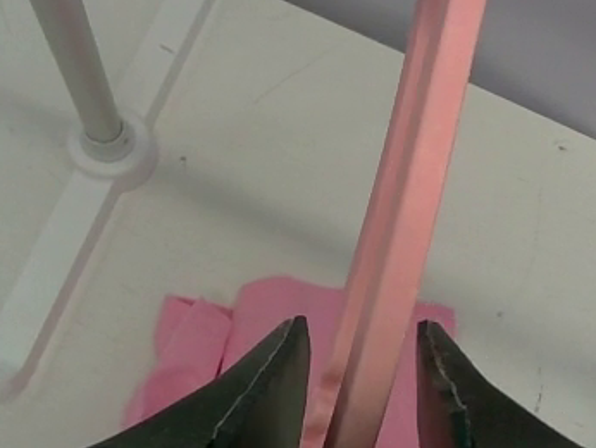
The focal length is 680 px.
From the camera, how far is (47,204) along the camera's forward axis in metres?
0.51

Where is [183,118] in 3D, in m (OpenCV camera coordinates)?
(-0.086, -0.081, 0.541)

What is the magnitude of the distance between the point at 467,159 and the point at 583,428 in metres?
0.23

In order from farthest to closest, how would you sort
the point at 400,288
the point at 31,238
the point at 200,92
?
1. the point at 200,92
2. the point at 31,238
3. the point at 400,288

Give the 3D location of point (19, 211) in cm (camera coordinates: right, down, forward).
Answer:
(-19.5, -0.8, 50.8)

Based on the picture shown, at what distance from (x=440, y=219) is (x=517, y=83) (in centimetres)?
13.9

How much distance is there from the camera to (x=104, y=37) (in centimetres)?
56.3

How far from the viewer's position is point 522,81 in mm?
546

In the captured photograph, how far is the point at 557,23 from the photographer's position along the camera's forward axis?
48.0 centimetres

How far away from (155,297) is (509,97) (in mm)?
333

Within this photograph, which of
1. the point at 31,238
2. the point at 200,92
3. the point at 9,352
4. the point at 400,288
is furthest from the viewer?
the point at 200,92

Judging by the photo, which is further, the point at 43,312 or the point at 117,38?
the point at 117,38

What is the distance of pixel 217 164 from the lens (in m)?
0.53

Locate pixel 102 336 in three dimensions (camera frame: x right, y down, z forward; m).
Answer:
(-0.132, 0.078, 0.478)

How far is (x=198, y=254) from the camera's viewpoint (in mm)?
501

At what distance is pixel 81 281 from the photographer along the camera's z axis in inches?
19.32

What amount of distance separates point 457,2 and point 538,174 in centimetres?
47.0

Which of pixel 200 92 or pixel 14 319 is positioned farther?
pixel 200 92

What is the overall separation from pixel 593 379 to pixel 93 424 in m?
0.35

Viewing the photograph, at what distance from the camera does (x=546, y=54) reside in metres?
0.51

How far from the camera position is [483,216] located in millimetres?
519

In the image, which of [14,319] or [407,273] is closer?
[407,273]

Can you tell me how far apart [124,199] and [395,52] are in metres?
0.25
